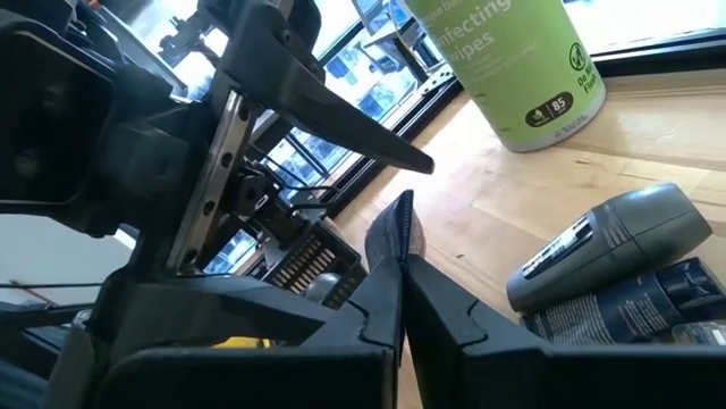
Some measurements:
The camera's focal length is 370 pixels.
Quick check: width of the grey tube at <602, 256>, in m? approx. 0.040 meters
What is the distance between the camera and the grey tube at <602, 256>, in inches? approx. 7.6 inches
